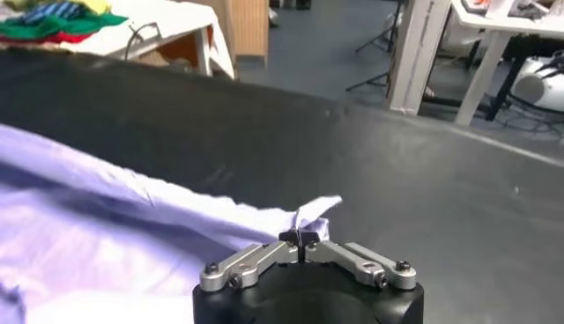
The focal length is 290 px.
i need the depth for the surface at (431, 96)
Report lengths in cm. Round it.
Around 210 cm
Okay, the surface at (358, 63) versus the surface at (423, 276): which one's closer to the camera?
The surface at (423, 276)
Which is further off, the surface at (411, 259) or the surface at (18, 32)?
The surface at (18, 32)
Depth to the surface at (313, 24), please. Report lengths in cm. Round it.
Around 384 cm
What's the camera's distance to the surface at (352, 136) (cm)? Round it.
Around 45 cm
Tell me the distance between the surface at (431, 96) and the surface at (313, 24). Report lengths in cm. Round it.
Around 233 cm
